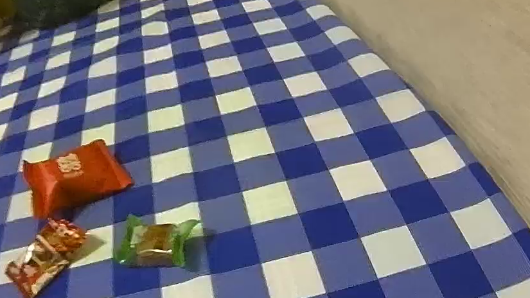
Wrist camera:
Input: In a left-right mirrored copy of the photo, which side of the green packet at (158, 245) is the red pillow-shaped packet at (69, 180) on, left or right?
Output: Right
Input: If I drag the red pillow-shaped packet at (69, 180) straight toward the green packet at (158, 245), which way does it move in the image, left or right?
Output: Right
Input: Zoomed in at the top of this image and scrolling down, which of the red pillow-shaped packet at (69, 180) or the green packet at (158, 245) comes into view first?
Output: The red pillow-shaped packet
